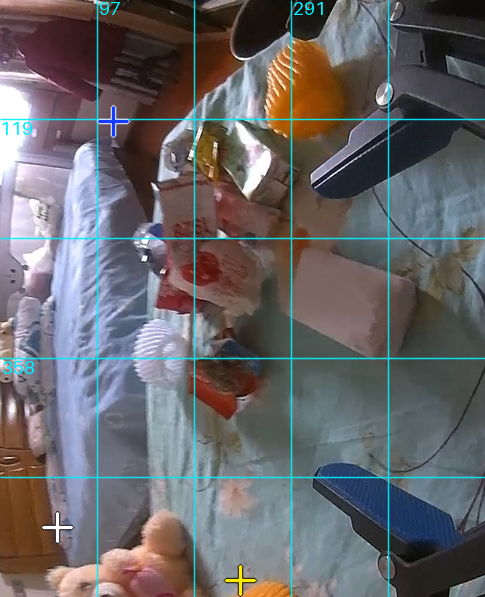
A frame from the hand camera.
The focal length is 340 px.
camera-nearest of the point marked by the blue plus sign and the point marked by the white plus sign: The point marked by the white plus sign
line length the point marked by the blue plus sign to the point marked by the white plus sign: 291.3 centimeters
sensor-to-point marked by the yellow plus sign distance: 27.4 centimeters
